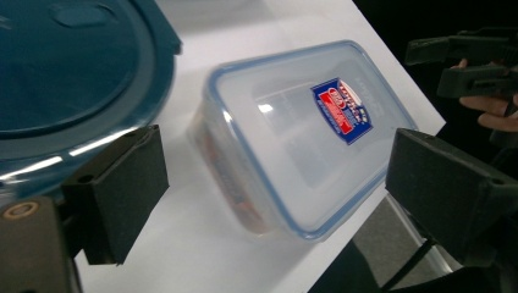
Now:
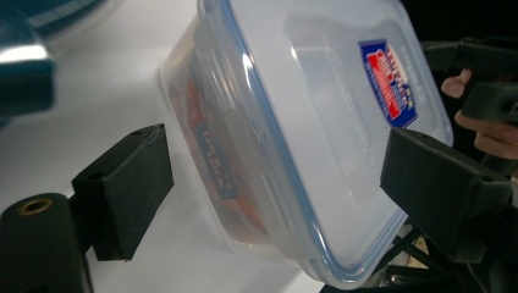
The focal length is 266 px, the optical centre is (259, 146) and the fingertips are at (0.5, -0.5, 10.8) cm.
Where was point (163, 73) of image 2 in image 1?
[190, 131]
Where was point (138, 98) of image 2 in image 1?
[177, 149]
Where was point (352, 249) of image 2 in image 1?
[314, 220]
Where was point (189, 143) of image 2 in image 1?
[211, 171]
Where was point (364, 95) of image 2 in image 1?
[317, 123]
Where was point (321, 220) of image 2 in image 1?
[286, 203]
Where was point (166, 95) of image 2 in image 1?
[194, 144]
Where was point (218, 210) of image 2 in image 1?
[235, 213]
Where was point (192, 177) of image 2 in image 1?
[217, 194]
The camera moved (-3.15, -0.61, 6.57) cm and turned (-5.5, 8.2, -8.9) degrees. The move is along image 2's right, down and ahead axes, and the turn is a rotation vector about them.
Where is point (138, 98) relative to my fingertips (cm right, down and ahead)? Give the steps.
Same point in image 1: (177, 149)
Lens distortion: small
Without the rotation = (177, 149) rotated by (5.5, -8.2, 8.9) degrees = (135, 106)
Shift in y = 106 − 98 = 8 px, too small to triangulate
Estimated depth ≈ 13.0 cm
Right of the camera = (x − centre x) × depth ÷ focal length = (138 − 259) × 13.0 ÷ 266 = -5.9 cm
Down from the camera = (y − centre y) × depth ÷ focal length = (98 − 146) × 13.0 ÷ 266 = -2.3 cm
From the fingertips = (right, down, depth) − fingertips = (-5.9, -2.3, 13.0) − (0.5, -0.5, 10.8) = (-6.4, -1.8, 2.2) cm
If I closed now, would that point be between the fingertips? no
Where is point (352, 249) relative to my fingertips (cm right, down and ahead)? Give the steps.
Same point in image 1: (314, 220)
Lens distortion: small
Without the rotation = (314, 220) rotated by (5.5, -8.2, 8.9) degrees = (265, 197)
Shift in x = 265 − 352 = -87 px
Pixels from centre = 265 − 259 = 6 px
Depth = (focal length × move right − pixels from centre × move ahead) ÷ shift = (266 × (-3.15) − 6 × 6.57) ÷ (-87) = (-837.9 − 39.42) ÷ (-87) = -877.32 ÷ (-87) = 10.1 cm
Right of the camera = (x − centre x) × depth ÷ focal length = (352 − 259) × 10.1 ÷ 266 = 3.5 cm
Down from the camera = (y − centre y) × depth ÷ focal length = (249 − 146) × 10.1 ÷ 266 = 3.9 cm
From the fingertips = (right, down, depth) − fingertips = (3.5, 3.9, 10.1) − (0.5, -0.5, 10.8) = (3.0, 4.4, -0.7) cm
If I closed now, would that point be between the fingertips? no
